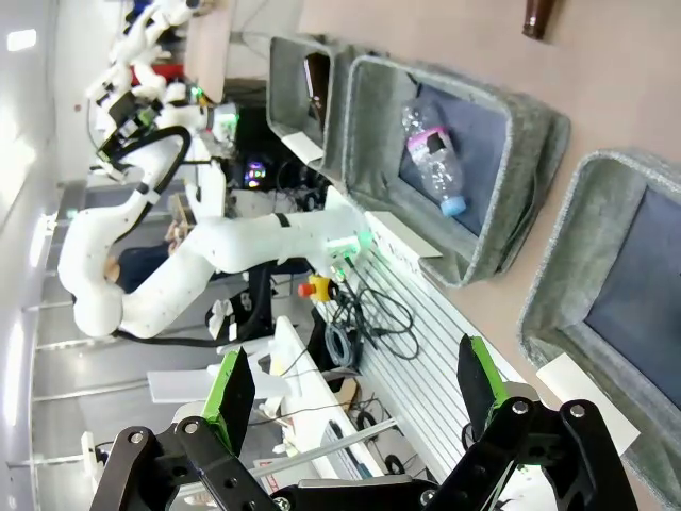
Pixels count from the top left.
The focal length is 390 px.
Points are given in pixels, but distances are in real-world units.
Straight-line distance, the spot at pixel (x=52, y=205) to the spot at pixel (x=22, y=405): 3.480 meters.
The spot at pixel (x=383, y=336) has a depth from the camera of 0.958 meters.
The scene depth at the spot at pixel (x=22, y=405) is 2.332 meters.
